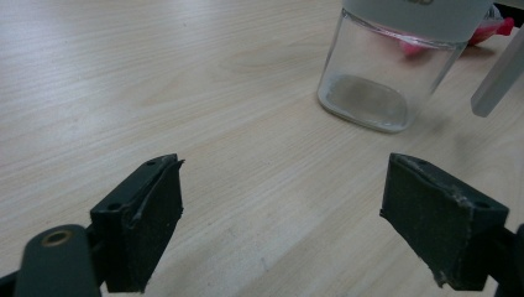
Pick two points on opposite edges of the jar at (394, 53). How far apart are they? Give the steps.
Physical size ≈ 7.5 cm
Opposite edges: (333, 36), (449, 69)
Size in pixels = √((449 - 333)² + (69 - 36)²) = 121 px
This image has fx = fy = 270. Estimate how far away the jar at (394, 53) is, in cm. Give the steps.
Distance from the camera = focal length × physical size / size in pixels = 270 × 7.5 / 121 = 16.7 cm
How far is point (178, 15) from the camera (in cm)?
33.3
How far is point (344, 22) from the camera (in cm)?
16.5
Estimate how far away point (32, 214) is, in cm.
13.0
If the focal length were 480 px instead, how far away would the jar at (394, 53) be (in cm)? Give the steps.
Distance from the camera = focal length × physical size / size in pixels = 480 × 7.5 / 121 = 29.8 cm
